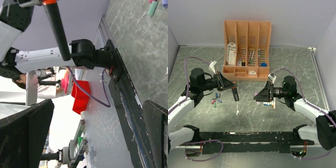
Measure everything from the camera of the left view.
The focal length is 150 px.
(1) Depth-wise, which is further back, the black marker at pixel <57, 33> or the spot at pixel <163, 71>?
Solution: the spot at pixel <163, 71>
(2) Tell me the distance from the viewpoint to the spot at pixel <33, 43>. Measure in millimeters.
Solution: 809 millimeters
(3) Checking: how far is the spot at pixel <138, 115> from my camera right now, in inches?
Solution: 14.4 inches
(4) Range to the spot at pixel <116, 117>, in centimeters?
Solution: 48.5 centimeters
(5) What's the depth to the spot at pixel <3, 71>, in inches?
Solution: 20.6 inches
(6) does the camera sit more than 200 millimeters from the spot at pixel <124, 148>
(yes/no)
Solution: yes
